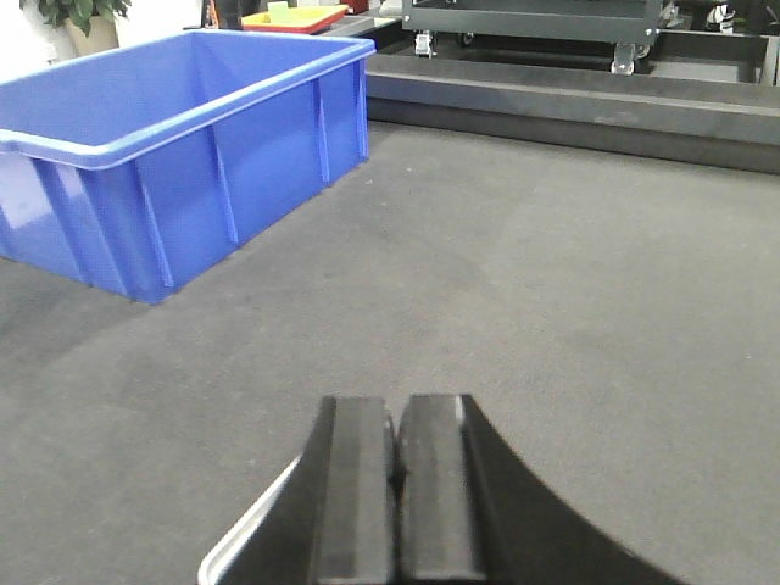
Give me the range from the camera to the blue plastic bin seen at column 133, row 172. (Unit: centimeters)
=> 53.8 centimeters
